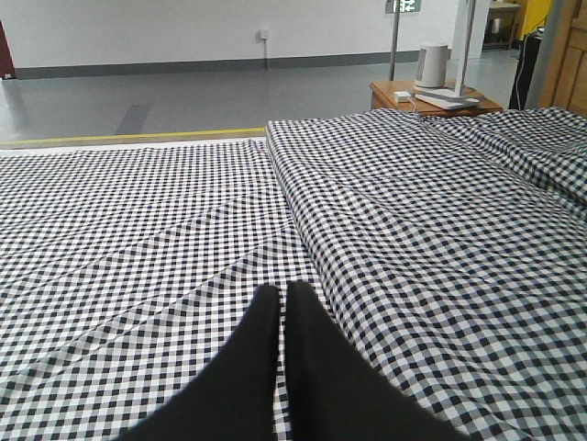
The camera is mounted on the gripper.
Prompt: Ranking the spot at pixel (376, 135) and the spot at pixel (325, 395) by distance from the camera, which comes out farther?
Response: The spot at pixel (376, 135) is the more distant one.

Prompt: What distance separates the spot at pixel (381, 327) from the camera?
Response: About 61.8 centimetres.

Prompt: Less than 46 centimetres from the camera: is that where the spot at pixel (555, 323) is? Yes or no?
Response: No

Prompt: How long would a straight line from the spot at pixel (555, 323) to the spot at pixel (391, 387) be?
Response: About 62.7 centimetres apart.

